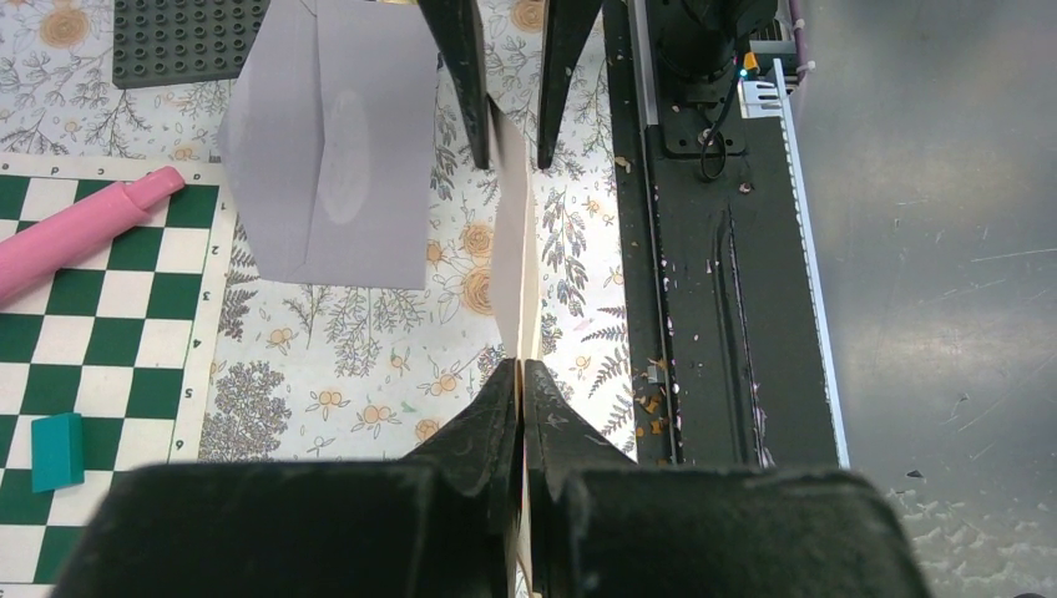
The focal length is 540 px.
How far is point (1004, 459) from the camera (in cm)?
40.7
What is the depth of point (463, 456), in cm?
8.1
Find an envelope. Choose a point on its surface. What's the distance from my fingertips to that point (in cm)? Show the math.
Where the fingertips would meet: pixel (523, 372), depth ≈ 14.9 cm
Envelope: pixel (324, 140), depth ≈ 41.2 cm
Ahead = object depth − fingertip depth = 41.2 − 14.9 = 26.3 cm
Right of the fingertips ≈ -15.7 cm
Down from the fingertips ≈ -14.6 cm
Distance = √(ahead² + right² + down²) = √(26.3² + (-15.7)² + (-14.6)²) = 33.9 cm
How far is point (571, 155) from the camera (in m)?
0.451
